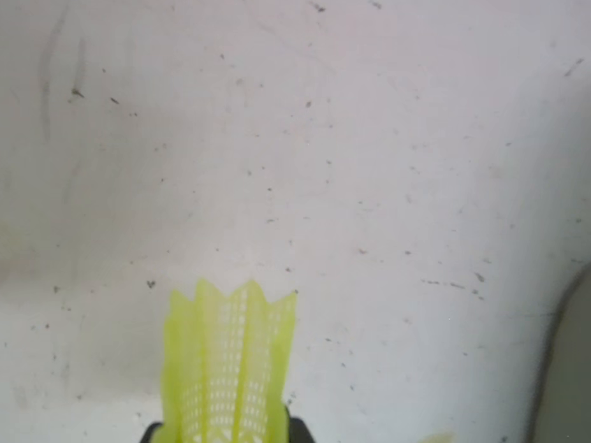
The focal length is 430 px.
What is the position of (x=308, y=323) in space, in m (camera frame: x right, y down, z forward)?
(0.003, 0.034, 0.159)

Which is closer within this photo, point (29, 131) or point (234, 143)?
point (29, 131)

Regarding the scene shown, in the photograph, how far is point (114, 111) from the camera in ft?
0.395

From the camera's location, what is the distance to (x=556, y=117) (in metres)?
0.204

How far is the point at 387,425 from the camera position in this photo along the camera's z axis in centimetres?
18.1

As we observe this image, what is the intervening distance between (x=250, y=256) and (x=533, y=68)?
0.141 meters

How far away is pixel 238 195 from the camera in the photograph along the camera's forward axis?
0.464 ft

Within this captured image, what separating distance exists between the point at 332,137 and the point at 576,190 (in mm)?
125

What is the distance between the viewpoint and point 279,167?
14.7 cm

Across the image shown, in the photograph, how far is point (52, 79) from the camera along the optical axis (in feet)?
0.366

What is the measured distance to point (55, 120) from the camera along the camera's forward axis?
0.371 feet

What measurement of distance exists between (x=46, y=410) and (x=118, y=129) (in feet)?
0.271

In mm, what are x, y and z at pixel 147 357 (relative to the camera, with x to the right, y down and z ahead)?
(-48, 41, 133)

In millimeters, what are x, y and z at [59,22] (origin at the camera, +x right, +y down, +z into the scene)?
(-67, -53, 111)

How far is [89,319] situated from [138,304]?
1.5cm

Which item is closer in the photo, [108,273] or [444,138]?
[108,273]

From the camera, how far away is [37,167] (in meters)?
0.112

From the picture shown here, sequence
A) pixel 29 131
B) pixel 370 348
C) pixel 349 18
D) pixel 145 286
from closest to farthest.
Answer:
1. pixel 29 131
2. pixel 145 286
3. pixel 349 18
4. pixel 370 348

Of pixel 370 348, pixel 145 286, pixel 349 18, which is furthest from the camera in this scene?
pixel 370 348

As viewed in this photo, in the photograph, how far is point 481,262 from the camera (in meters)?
0.193

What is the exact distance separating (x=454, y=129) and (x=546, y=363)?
112mm

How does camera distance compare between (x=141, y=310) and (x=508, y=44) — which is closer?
(x=141, y=310)

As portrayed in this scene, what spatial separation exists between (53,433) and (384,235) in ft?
0.423
